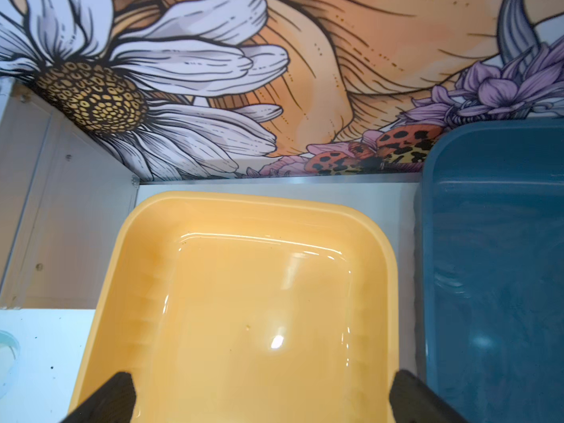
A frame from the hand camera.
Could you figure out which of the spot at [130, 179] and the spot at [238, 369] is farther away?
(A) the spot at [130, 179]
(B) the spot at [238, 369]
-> (A) the spot at [130, 179]
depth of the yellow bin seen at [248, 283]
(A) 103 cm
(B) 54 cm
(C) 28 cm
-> (C) 28 cm
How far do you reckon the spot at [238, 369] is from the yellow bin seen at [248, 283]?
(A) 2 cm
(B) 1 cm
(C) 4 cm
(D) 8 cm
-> (D) 8 cm
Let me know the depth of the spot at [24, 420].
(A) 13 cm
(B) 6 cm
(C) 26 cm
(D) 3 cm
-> (C) 26 cm
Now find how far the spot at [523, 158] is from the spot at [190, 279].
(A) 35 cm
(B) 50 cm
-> (A) 35 cm
